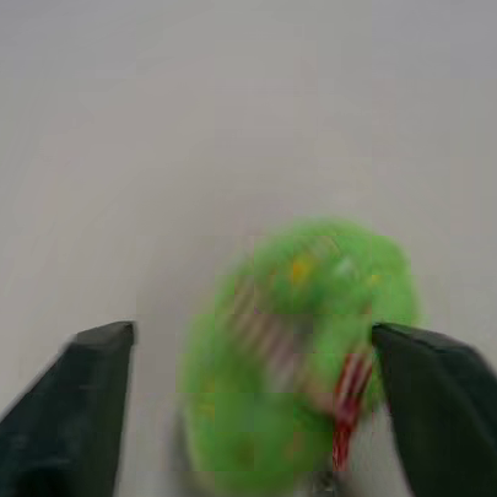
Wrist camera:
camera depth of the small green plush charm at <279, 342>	12.5 centimeters
